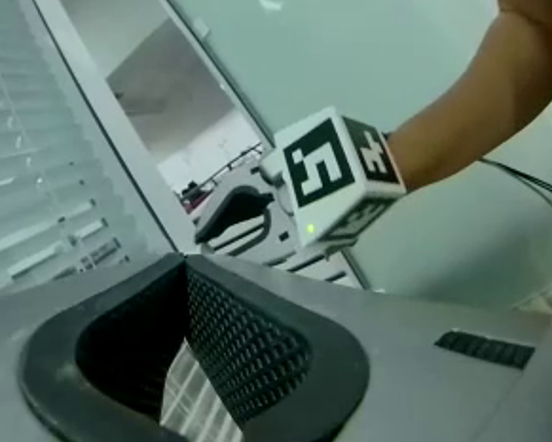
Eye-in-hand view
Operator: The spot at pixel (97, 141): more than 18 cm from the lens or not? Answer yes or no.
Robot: yes
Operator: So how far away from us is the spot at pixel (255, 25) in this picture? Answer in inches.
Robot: Close to 39.8 in.
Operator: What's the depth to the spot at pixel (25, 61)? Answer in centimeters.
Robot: Looks like 18.5 cm.
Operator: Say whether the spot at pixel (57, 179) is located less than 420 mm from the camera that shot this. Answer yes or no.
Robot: yes
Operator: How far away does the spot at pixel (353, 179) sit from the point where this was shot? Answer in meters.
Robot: The spot at pixel (353, 179) sits about 0.196 m away.
